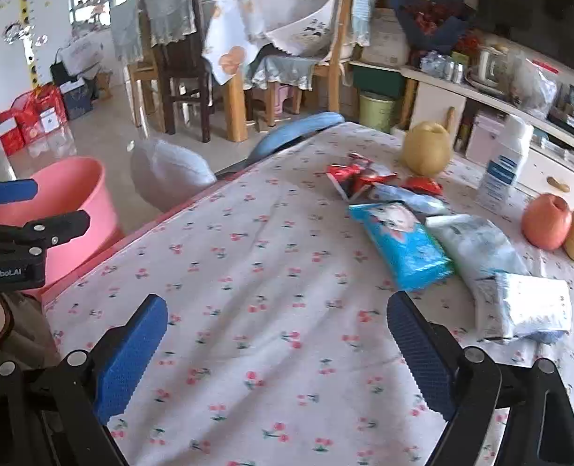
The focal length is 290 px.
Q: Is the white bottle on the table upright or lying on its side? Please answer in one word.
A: Upright
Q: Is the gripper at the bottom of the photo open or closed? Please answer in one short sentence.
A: The gripper is open.
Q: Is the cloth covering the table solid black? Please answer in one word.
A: No
Q: How far is the white bottle at 508,166 from me, looking through this camera?
A: Roughly 11 in from the viewpoint.
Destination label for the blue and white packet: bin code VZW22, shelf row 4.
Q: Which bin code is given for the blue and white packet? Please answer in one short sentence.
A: The bin code is VZW22.
